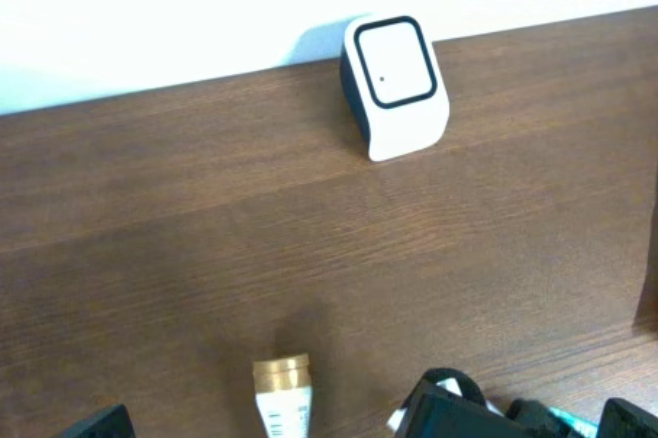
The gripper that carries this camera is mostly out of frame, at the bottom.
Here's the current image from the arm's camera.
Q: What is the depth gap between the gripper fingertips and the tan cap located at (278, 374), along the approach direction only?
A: Approx. 0.236 m
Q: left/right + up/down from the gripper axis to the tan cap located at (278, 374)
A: 0.075 m left, then 0.181 m down
